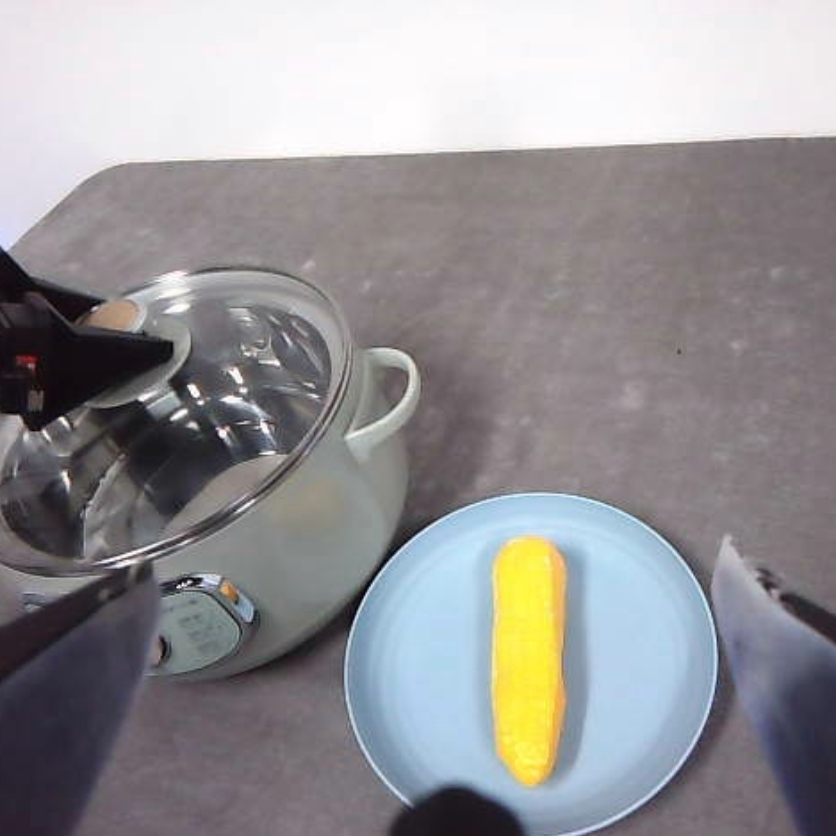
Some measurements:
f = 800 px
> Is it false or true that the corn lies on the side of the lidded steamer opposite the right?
false
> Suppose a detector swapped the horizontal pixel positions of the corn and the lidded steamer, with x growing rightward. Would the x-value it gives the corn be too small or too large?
too small
